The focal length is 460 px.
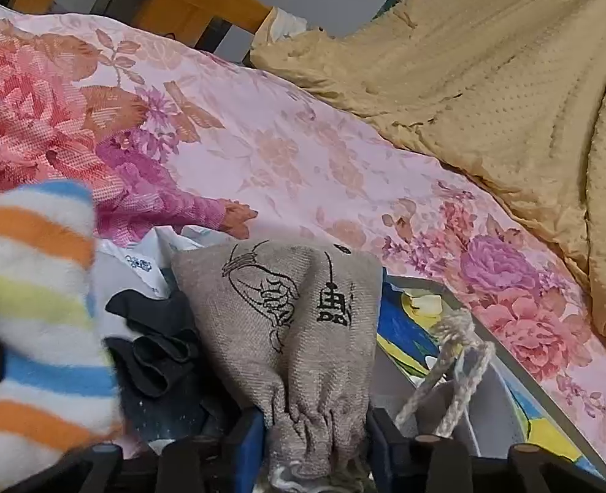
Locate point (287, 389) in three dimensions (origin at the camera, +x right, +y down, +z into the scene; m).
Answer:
(-0.005, 0.046, 0.143)

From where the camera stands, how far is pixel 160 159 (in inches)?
12.61

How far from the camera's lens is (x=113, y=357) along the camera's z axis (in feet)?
0.529

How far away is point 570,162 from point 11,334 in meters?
0.906

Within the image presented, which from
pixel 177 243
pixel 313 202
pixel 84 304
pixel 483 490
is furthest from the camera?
pixel 313 202

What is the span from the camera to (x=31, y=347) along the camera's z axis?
110 mm

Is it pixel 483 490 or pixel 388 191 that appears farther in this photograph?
pixel 388 191

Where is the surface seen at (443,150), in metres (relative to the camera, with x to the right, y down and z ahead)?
(0.233, -0.166, 0.733)

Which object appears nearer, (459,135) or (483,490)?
(483,490)

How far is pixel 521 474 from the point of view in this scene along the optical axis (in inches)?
2.74

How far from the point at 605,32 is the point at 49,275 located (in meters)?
1.185

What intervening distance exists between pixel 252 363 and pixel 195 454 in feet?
0.227

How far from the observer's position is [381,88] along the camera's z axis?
879 millimetres

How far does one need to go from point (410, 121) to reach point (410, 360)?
50.6cm

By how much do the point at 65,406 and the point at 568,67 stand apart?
104.6cm

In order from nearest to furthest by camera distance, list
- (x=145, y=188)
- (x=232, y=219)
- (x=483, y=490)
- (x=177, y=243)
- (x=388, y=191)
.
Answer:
(x=483, y=490) → (x=177, y=243) → (x=145, y=188) → (x=232, y=219) → (x=388, y=191)

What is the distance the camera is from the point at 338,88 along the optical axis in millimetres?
732

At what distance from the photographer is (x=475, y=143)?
29.38 inches

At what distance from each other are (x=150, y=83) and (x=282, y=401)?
0.290 meters

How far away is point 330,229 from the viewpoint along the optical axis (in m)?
0.470

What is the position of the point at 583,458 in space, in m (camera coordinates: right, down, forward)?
(0.314, 0.224, 0.395)

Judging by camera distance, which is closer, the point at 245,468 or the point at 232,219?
the point at 245,468

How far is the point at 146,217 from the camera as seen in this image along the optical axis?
0.277 metres
